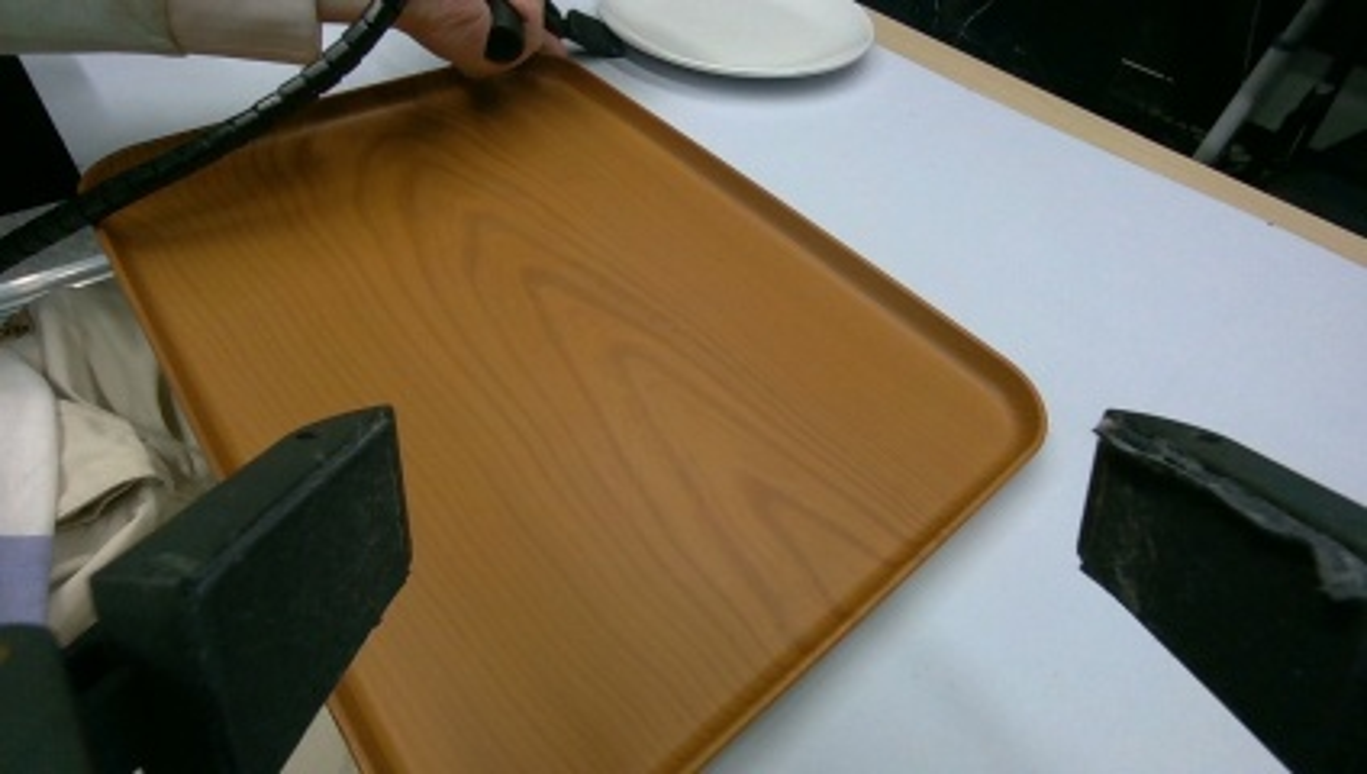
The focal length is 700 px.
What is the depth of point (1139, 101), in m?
1.637
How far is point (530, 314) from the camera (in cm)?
29.9
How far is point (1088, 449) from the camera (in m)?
0.278
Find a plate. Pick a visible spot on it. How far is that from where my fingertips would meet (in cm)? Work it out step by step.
Where the fingertips would meet: at (737, 427), depth ≈ 11.2 cm
Plate: at (752, 40), depth ≈ 50.1 cm
Ahead = object depth - fingertip depth = 50.1 - 11.2 = 38.9 cm
Right of the fingertips ≈ 4.2 cm
Down from the fingertips ≈ -25.5 cm
Straight-line distance = √(ahead² + right² + down²) = √(38.9² + 4.2² + (-25.5)²) = 46.7 cm
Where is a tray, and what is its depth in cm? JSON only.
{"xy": [710, 430], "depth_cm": 26.5}
